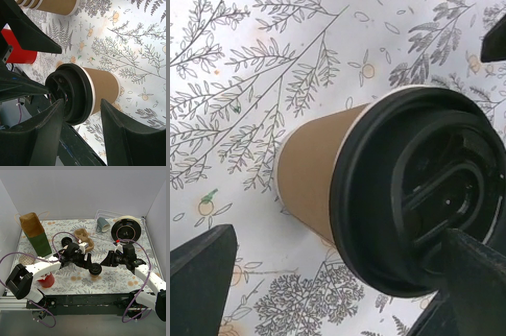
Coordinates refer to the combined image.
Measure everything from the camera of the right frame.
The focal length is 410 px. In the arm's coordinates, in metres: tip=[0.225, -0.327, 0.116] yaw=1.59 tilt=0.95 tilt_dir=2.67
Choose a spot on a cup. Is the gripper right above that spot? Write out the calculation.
Cup: at (313, 184)
Going straight down, the gripper lands at: (335, 236)
Error right in the picture ≈ 0.003 m
Error up in the picture ≈ 0.017 m
Picture right, in the arm's axes = (cos(yaw), sin(yaw)) = (cos(1.59), sin(1.59)) = (-0.019, 1.000)
Picture up, in the arm's axes = (-sin(yaw), cos(yaw)) = (-1.000, -0.019)
Move = error right · picture right + error up · picture up = 0.003 · (-0.019, 1.000) + 0.017 · (-1.000, -0.019) = (-0.017, 0.003) m
New position = tip + move = (0.225, -0.327) + (-0.017, 0.003) = (0.208, -0.324) m
Length of the move = √((-0.017)² + 0.003²) = 0.017 m
Lined up (within 0.02 m)? 0.017 < 0.02, so yes
